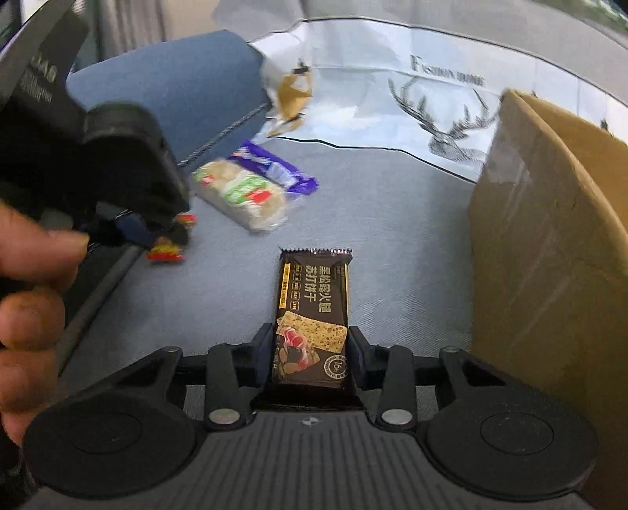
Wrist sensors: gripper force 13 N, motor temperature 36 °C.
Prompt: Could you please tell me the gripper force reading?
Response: 13 N

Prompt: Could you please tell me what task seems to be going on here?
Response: Picking up a packaged snack

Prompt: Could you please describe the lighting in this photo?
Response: The scene is lit by soft, fairly even light, with no harsh shadows.

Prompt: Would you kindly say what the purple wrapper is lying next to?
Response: The purple wrapper is lying next to a clear packet with a green and red label.

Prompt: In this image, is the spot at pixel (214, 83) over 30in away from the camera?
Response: No.

